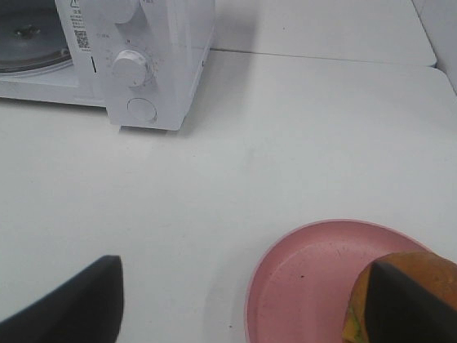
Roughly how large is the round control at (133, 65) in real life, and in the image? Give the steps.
Real size ≈ 3.9 cm
Edges: (122, 82), (141, 55)
Size in the image = sqrt((141 - 122)^2 + (82 - 55)^2) = 33 px
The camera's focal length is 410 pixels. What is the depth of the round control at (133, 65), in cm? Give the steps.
Distance = focal length * real size / size in the image = 410 * 3.9 / 33 = 48.5 cm
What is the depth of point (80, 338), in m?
0.085
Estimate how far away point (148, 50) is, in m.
0.450
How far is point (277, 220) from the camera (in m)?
0.453
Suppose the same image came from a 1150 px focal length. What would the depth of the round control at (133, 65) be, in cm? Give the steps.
Distance = focal length * real size / size in the image = 1150 * 3.9 / 33 = 135.9 cm
